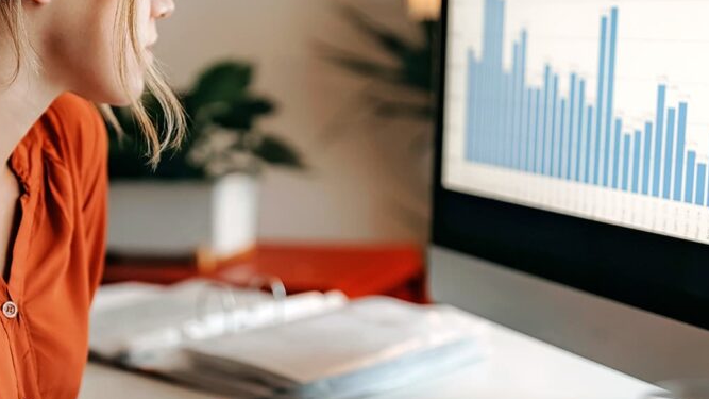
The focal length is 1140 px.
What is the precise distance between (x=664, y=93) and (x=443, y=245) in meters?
0.36

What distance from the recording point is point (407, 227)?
8.73 feet

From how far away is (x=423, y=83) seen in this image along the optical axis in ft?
7.95

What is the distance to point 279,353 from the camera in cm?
122

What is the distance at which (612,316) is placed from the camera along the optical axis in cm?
103

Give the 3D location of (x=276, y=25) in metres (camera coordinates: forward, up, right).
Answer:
(2.59, 0.40, -0.18)

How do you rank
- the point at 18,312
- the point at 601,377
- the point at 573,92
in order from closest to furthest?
the point at 18,312 → the point at 573,92 → the point at 601,377

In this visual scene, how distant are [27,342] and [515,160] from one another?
1.71ft

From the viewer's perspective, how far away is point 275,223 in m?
2.70

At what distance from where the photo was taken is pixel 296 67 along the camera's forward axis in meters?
2.60

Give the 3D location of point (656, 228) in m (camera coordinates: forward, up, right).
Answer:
(1.00, -0.02, 0.25)

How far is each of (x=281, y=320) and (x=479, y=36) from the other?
45 cm

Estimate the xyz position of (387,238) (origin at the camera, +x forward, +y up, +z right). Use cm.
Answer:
(267, -9, 7)

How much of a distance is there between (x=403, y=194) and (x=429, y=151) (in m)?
0.12

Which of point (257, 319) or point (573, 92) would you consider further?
point (257, 319)

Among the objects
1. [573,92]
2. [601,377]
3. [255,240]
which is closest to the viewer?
[573,92]

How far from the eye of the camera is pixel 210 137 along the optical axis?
207 cm

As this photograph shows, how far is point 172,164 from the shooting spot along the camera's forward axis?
2004mm

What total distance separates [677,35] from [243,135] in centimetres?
124

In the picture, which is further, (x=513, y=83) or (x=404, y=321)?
(x=404, y=321)

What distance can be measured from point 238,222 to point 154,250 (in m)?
0.18

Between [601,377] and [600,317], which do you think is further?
[601,377]

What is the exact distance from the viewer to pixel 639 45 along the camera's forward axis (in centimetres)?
100
